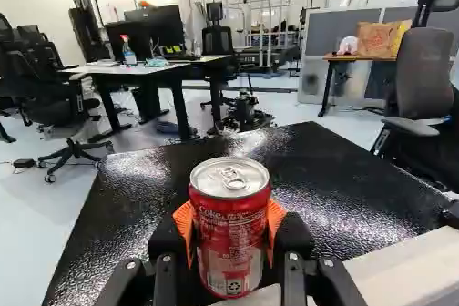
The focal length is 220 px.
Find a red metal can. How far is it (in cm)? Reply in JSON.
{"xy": [229, 186], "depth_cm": 14.4}
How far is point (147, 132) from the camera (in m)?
2.661
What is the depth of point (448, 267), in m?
0.194
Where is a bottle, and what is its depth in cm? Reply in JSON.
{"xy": [129, 59], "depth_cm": 181.9}
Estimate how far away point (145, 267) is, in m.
0.128
